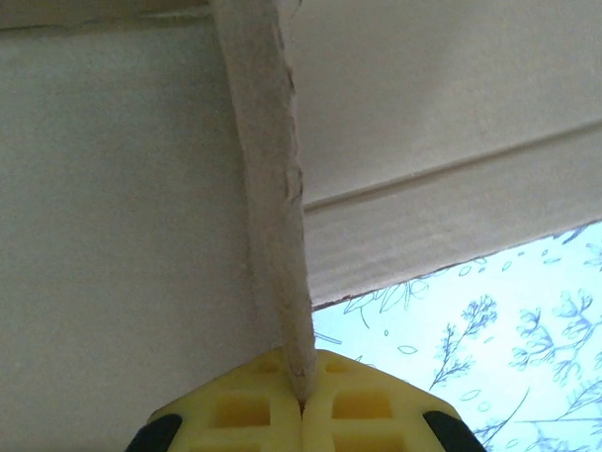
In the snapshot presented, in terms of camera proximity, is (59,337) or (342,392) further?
(59,337)

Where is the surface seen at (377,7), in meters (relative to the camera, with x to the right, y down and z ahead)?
(0.031, -0.089, 0.156)

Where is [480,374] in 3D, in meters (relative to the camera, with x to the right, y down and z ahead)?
(0.092, 0.076, 0.198)

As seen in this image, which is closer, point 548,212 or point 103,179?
point 103,179

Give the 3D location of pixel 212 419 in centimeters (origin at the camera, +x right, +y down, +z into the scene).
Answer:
(-1.5, 3.3, 6.6)

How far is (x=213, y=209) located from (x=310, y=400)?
90mm

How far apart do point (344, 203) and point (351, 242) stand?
18 mm

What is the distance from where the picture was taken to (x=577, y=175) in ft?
0.591

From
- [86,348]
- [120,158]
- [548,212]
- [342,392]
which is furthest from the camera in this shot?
[548,212]

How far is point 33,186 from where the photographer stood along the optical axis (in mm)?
138

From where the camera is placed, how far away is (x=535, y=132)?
0.569ft

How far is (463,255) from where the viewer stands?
0.595ft

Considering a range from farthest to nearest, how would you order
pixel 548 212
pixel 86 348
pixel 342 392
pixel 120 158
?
pixel 548 212
pixel 86 348
pixel 120 158
pixel 342 392

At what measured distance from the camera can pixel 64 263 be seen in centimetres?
14.6

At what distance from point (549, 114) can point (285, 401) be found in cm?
17.5

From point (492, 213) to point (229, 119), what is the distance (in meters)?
0.126

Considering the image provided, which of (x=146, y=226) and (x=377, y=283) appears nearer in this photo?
(x=146, y=226)

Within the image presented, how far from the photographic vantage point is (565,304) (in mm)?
195

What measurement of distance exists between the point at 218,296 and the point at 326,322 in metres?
0.056

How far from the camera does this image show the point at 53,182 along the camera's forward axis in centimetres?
13.8

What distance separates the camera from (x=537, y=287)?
0.192 metres

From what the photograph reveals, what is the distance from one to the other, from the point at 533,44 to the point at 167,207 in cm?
16.8

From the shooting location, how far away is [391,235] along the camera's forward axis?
0.574 ft
